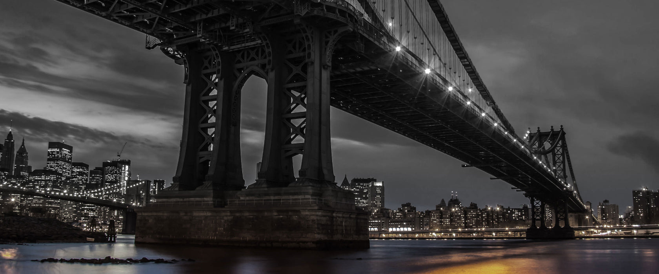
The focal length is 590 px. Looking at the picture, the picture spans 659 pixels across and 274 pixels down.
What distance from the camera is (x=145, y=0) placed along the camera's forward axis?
127 feet

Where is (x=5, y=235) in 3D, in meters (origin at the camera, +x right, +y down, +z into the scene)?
(-25.62, 7.84, 46.78)

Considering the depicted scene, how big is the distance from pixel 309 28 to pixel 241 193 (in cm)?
1214

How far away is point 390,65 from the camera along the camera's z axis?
51062 mm

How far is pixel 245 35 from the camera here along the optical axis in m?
44.0

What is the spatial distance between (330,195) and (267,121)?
7.38 meters

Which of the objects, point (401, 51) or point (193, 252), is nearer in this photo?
point (193, 252)

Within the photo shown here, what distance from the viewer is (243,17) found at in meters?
40.4

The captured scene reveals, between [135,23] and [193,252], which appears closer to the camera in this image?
[193,252]

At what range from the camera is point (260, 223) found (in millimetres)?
37594

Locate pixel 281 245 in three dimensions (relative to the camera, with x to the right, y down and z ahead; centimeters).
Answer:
(-297, 668, 3631)

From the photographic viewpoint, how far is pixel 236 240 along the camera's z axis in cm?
3834

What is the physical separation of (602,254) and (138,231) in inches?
1275

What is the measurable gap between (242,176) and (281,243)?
32.5 ft

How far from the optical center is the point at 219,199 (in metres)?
41.1

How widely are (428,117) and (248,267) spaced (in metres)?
55.4

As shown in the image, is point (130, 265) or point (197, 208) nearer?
point (130, 265)

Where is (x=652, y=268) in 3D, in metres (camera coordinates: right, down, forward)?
(12.16, 4.97, 22.27)

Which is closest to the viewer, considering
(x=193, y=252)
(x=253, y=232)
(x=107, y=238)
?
(x=193, y=252)

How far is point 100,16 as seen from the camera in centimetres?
4069

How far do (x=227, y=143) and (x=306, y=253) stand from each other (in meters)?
15.5

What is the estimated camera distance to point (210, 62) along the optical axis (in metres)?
47.1

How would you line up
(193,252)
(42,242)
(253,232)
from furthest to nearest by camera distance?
(42,242)
(253,232)
(193,252)
